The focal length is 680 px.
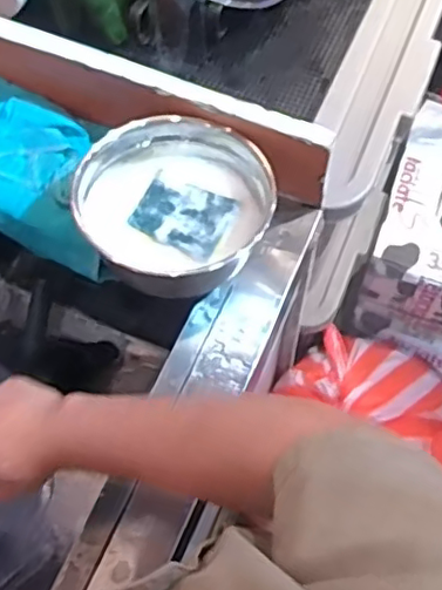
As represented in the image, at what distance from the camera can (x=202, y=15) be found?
788 millimetres

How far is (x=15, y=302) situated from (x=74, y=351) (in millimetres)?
132

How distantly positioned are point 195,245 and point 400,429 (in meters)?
0.658

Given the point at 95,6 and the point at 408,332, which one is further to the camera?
the point at 408,332

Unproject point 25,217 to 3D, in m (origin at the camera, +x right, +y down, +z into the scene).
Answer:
(-0.195, -0.078, 0.685)

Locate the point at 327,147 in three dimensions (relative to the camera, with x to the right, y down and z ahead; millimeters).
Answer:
(94, -130, 589)

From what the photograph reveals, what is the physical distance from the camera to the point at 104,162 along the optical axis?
0.604 metres

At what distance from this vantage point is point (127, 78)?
0.629 meters

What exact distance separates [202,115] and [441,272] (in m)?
0.591

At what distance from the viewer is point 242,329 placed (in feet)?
2.083

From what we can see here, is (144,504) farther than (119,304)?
No

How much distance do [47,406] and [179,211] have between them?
0.747 ft

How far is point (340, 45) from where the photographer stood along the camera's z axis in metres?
0.832

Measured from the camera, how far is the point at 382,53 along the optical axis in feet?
2.689

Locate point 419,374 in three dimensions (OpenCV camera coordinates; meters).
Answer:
(0.347, 0.138, 1.199)

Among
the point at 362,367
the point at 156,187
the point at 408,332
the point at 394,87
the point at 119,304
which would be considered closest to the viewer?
the point at 156,187

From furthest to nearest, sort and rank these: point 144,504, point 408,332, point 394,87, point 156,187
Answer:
point 408,332 > point 394,87 > point 156,187 > point 144,504

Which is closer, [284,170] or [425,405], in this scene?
[284,170]

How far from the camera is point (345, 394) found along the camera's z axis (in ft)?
3.656

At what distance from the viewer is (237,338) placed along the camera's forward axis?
0.631 m

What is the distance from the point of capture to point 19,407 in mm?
491

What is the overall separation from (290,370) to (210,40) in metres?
0.575

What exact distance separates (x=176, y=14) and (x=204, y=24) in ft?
0.137
